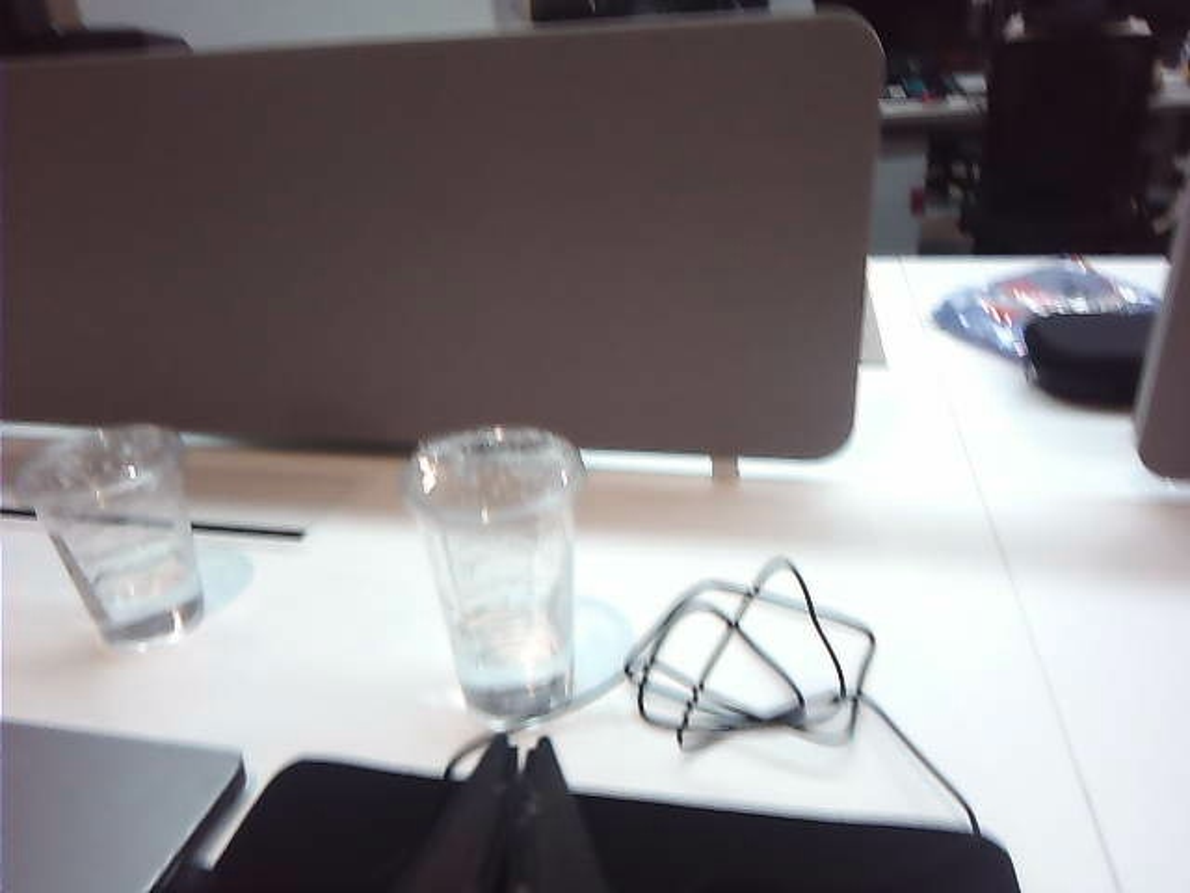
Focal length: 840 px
Q1. Could you tell me the width of the coffee cup @ (501,568)? Tell me briefly.
A1. About 2.9 inches across.

Q2. Before I go further, how long is the coffee cup @ (501,568)? Tell me briefly.
A2. Around 6.5 inches long.

